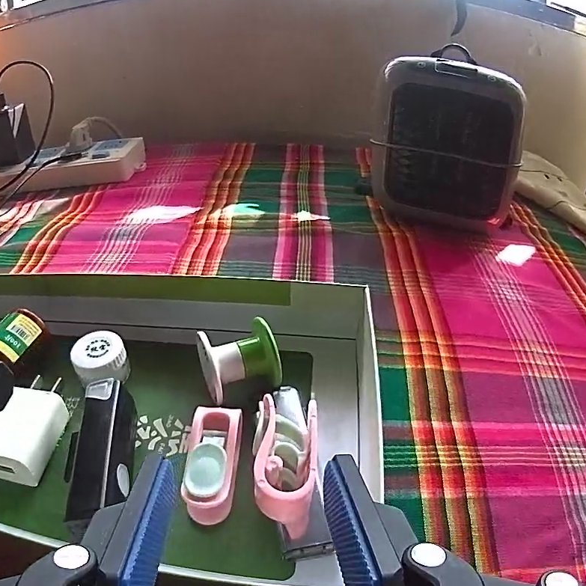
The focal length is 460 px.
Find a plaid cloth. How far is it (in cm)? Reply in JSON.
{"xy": [548, 436], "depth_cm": 18.8}
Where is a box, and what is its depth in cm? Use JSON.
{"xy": [323, 331], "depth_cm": 23.7}
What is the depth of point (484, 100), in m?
0.259
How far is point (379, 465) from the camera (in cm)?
14.8
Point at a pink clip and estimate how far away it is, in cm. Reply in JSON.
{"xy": [207, 507], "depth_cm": 15.3}
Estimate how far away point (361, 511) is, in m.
0.091
